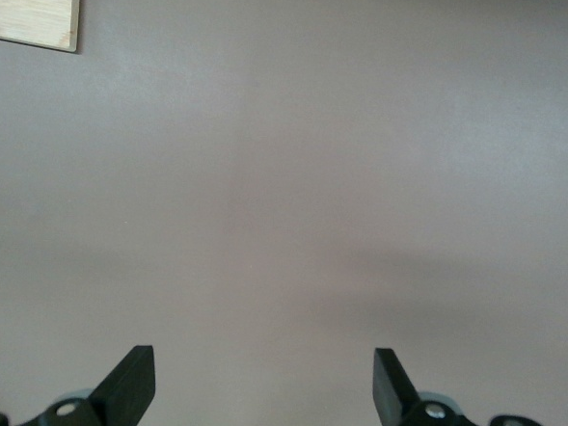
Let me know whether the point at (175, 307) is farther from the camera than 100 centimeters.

No.

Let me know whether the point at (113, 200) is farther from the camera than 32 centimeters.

Yes.

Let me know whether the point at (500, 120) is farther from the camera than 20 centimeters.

Yes.

